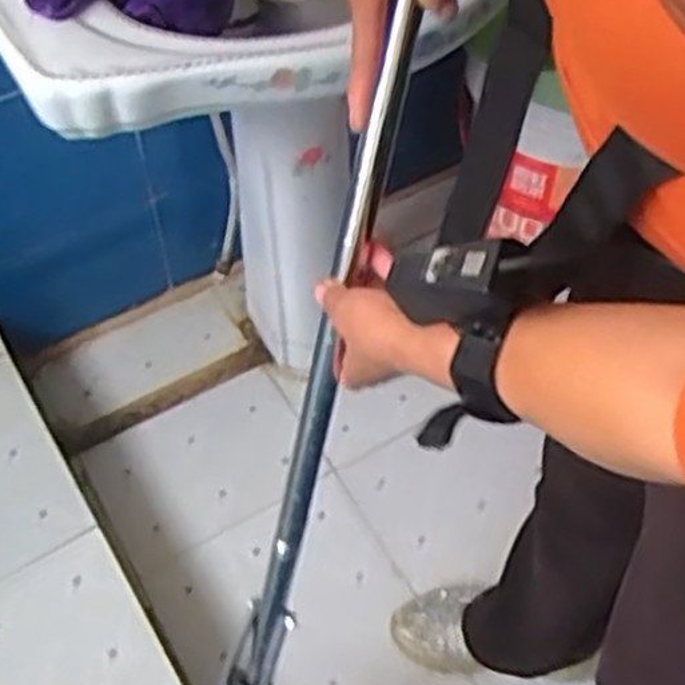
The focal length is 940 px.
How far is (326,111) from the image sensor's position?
3.598 ft

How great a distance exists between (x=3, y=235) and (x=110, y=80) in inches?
25.42

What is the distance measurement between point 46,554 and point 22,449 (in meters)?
0.16

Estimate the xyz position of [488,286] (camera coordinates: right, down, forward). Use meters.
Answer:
(0.063, -0.024, 0.407)

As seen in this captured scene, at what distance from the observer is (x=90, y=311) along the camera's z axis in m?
1.49

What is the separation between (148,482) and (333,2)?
2.418ft

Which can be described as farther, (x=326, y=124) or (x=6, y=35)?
(x=326, y=124)

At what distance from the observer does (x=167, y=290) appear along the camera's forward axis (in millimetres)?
1548

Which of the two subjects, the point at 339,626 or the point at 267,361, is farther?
the point at 267,361

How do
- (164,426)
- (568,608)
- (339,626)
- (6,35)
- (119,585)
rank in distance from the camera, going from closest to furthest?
(6,35), (568,608), (119,585), (339,626), (164,426)

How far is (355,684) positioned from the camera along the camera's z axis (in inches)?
47.67

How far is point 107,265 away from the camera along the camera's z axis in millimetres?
1479

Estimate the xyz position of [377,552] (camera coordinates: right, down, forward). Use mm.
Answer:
(48, 287, 1298)

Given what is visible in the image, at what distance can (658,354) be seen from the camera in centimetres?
35.2

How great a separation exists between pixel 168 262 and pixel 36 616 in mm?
626

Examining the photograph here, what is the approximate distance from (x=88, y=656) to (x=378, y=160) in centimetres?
75.8

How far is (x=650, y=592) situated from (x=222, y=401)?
952mm

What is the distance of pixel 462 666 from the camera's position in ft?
3.86

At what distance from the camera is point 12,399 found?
1.29 metres

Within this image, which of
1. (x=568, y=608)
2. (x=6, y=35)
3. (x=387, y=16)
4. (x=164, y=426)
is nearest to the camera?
(x=387, y=16)

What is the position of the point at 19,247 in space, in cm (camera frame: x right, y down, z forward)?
(-46.6, -13.7, 136.3)

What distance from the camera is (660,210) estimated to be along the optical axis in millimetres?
367

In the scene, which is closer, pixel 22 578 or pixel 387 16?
pixel 387 16
